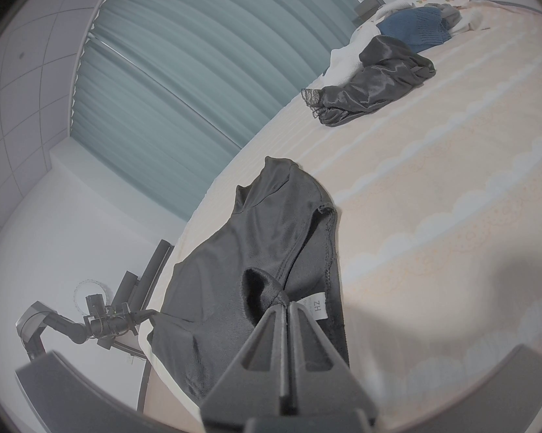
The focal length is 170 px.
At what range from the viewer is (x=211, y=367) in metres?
0.140

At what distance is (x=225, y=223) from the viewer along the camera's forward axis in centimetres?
37.8

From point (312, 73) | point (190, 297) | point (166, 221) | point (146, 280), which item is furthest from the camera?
point (166, 221)

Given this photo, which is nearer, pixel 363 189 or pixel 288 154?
pixel 363 189

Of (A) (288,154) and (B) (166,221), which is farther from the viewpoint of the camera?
(B) (166,221)

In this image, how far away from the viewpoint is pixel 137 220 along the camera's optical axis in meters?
2.079

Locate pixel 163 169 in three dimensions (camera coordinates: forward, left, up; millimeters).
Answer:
(1953, 1396, 601)

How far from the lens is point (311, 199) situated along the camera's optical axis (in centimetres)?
18.3

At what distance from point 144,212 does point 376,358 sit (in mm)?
2865

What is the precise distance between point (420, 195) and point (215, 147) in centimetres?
193.1

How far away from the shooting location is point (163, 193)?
2.221 meters

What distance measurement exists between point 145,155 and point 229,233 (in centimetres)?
225.4

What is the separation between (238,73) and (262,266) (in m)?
1.691

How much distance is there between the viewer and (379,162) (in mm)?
144

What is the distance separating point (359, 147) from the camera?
180 mm

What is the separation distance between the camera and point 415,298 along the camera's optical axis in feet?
0.221

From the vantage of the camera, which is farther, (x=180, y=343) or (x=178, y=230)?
(x=178, y=230)

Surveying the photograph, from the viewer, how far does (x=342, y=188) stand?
6.55 inches

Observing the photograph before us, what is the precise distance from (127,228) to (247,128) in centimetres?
211.6

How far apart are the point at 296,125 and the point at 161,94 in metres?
1.766

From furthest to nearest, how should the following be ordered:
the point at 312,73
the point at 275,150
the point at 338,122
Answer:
the point at 312,73 → the point at 275,150 → the point at 338,122

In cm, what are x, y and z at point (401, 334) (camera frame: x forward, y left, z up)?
(6.2, -6.8, -6.2)

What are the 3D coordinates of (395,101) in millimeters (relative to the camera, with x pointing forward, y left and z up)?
(169, -169, 161)
